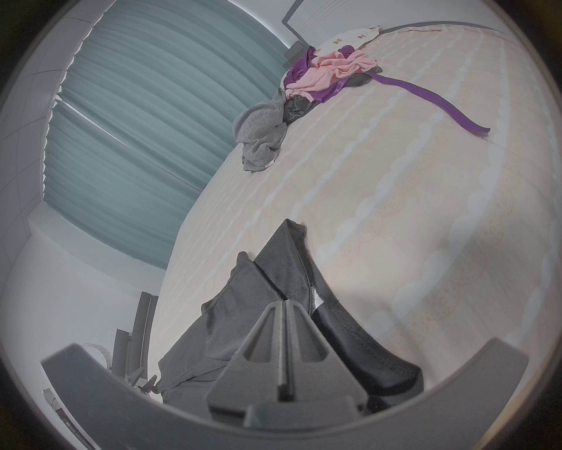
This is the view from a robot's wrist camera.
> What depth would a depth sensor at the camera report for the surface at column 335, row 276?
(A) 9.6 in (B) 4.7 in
B
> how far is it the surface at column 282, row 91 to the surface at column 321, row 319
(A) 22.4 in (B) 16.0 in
A
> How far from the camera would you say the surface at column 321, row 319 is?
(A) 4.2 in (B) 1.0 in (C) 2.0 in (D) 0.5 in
A
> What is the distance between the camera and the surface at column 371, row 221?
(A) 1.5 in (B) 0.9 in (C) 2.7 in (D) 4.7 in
D
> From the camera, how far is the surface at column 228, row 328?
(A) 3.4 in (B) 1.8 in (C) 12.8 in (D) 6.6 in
D
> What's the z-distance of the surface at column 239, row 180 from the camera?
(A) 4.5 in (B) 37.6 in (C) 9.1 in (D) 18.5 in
D
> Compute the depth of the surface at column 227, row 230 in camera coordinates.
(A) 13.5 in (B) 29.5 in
A
